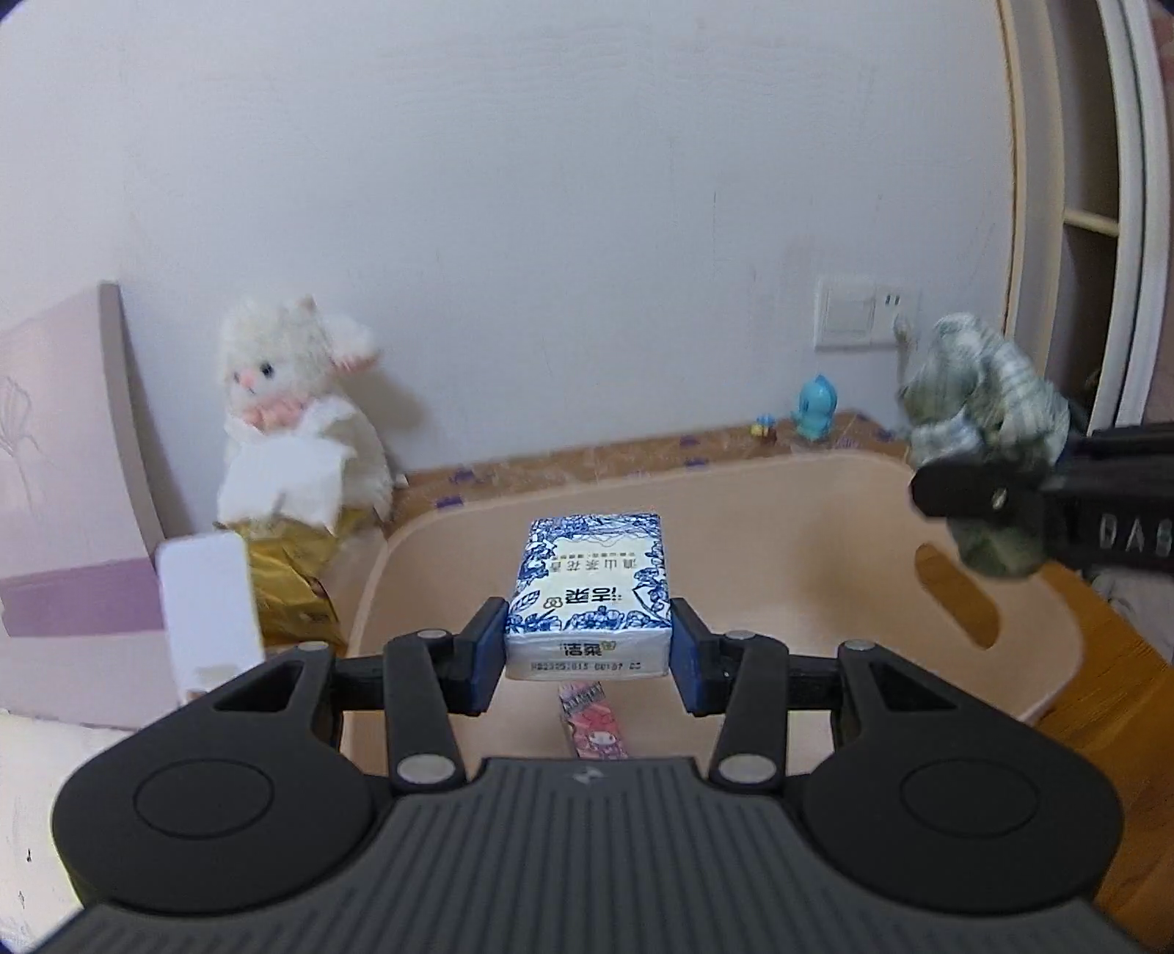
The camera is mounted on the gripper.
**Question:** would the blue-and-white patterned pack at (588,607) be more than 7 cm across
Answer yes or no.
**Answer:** No

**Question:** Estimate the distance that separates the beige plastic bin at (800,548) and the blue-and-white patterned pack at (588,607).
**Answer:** 246 mm

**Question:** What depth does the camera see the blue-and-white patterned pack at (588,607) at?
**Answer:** 133 mm

